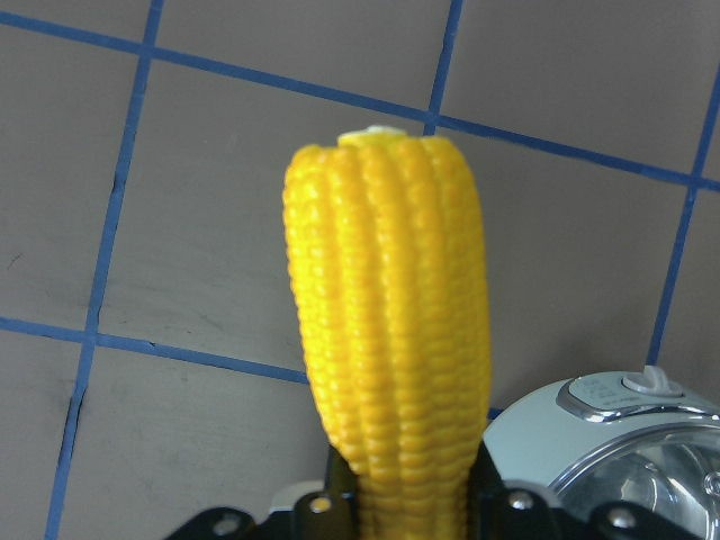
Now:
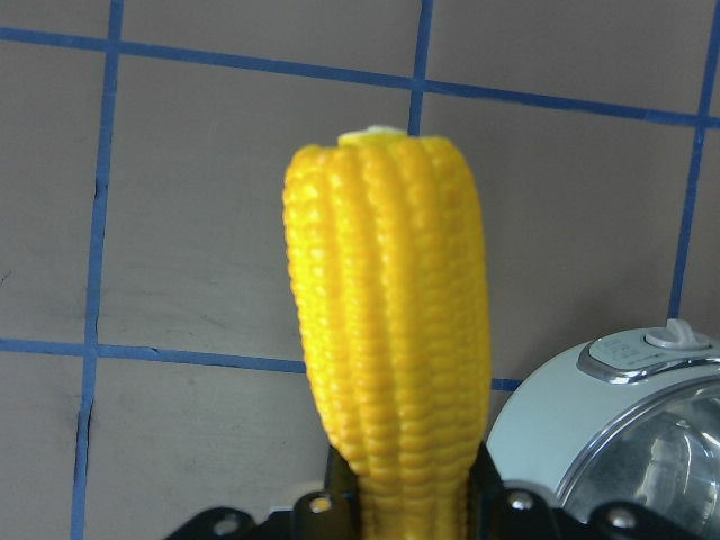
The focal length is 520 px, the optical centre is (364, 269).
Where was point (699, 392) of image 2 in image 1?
[668, 436]
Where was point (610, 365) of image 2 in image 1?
[587, 403]
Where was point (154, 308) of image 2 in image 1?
[156, 304]
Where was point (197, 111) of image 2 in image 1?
[219, 121]
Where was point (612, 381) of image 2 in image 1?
[588, 419]
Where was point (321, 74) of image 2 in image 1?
[341, 99]
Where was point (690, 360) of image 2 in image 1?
[662, 406]
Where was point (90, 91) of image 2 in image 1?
[120, 90]
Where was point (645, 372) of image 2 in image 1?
[619, 413]
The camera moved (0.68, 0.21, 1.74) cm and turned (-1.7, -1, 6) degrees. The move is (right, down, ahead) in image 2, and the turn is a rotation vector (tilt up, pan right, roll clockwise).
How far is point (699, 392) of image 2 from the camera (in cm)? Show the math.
In image 1: (668, 436)
Lens distortion: small
Without the rotation = (668, 436) rotated by (1.7, 1, -6) degrees = (693, 388)
Parallax in x = 693 - 699 = -6 px, too small to triangulate
Depth: about 31.5 cm
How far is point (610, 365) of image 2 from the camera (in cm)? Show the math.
In image 1: (587, 403)
Lens distortion: small
Without the rotation = (587, 403) rotated by (1.7, 1, -6) degrees = (608, 363)
Parallax in x = 608 - 610 = -2 px, too small to triangulate
Depth: about 34.7 cm
